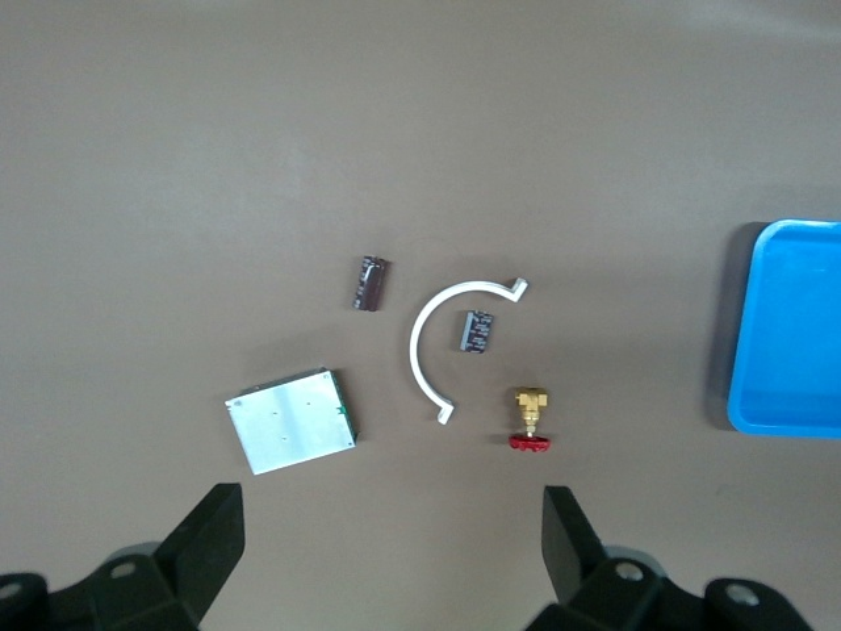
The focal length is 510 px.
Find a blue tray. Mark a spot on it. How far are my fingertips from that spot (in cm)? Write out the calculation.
Where the fingertips would meet: pixel (392, 513), depth: about 16.4 cm
Blue tray: pixel (786, 371), depth: about 64.4 cm
Ahead = object depth - fingertip depth = 64.4 - 16.4 = 48.0 cm
Right of the fingertips: about 47.2 cm
Down from the fingertips: about 0.2 cm
Straight-line distance = sqrt(ahead^2 + right^2 + down^2) = sqrt(48.0^2 + 47.2^2 + 0.2^2) = 67.3 cm
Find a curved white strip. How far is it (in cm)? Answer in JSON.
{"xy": [513, 295], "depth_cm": 59.7}
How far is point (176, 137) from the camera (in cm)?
58.3
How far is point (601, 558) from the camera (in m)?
0.114
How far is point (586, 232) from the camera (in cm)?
61.2
